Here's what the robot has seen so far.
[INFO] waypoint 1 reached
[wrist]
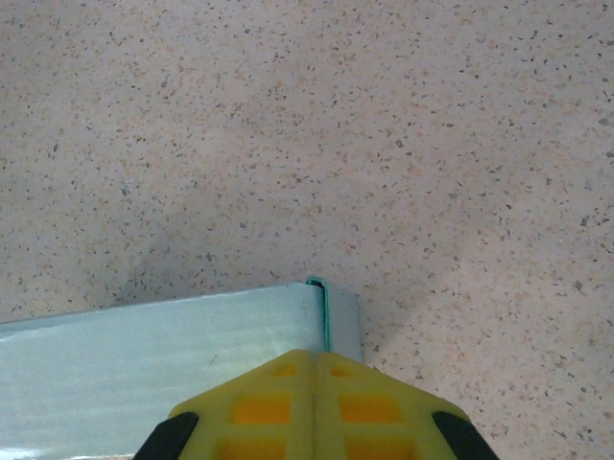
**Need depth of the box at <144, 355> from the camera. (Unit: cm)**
10.6 centimetres

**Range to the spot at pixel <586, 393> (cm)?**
17.0 centimetres

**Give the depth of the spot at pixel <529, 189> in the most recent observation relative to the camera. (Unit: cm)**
18.9 centimetres

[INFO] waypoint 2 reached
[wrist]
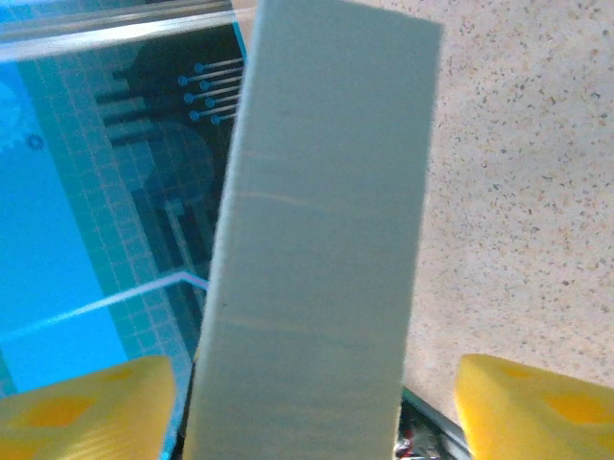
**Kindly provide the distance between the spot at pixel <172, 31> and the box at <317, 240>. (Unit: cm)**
83.4 centimetres

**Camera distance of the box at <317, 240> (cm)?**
7.7 centimetres

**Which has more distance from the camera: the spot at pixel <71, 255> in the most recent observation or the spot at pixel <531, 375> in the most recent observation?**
the spot at pixel <71, 255> in the most recent observation

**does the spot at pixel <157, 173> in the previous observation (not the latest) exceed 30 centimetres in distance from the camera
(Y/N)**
N

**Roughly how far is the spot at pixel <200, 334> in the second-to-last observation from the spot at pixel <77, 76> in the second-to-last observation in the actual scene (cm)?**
24.1 centimetres

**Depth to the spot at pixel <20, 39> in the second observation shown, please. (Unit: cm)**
66.0 centimetres

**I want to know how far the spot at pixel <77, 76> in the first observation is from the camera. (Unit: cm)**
25.5 centimetres

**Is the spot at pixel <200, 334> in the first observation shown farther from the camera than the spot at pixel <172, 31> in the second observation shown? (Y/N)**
N

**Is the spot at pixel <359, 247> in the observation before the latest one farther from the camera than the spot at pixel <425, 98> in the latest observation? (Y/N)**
Y

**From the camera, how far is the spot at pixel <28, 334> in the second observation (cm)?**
68.8 centimetres

